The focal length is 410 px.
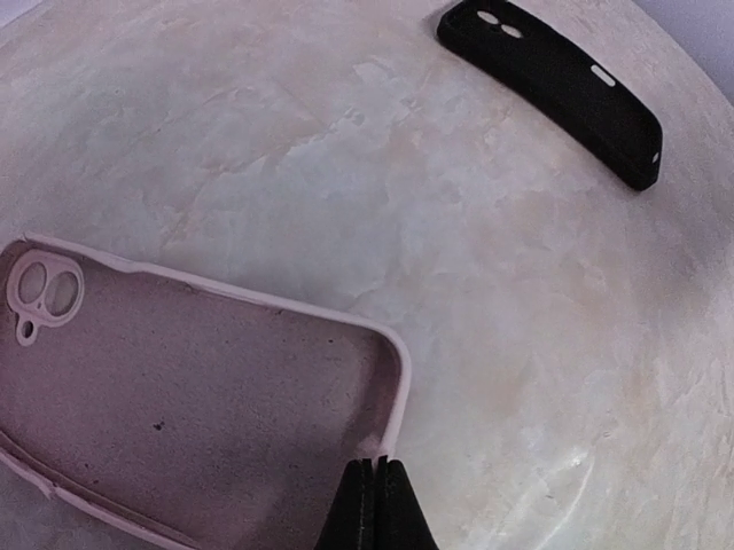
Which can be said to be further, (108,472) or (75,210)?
(75,210)

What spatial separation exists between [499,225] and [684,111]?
25.4 centimetres

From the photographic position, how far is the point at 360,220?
0.488ft

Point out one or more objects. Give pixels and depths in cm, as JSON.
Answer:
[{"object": "pink phone case", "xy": [195, 424], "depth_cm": 10.3}]

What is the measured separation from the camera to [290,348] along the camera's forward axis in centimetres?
11.6

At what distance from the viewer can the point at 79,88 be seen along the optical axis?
14.5 cm

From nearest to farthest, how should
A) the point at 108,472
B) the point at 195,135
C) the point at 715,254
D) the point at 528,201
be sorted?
1. the point at 108,472
2. the point at 195,135
3. the point at 528,201
4. the point at 715,254

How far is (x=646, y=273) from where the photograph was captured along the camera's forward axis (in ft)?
0.565

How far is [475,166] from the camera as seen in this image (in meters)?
0.169

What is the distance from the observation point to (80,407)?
9.7 centimetres

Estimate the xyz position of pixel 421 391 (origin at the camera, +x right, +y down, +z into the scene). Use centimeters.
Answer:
(1.8, 3.9, 13.2)

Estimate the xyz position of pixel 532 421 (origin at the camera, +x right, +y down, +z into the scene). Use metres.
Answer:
(0.061, 0.054, 0.136)

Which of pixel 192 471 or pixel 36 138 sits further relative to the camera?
pixel 36 138

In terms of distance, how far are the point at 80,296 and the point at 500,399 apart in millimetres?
147

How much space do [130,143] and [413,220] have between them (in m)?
0.120

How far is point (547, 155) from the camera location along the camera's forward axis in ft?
0.598

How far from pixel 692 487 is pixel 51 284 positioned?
0.290 meters

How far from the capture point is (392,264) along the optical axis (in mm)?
145
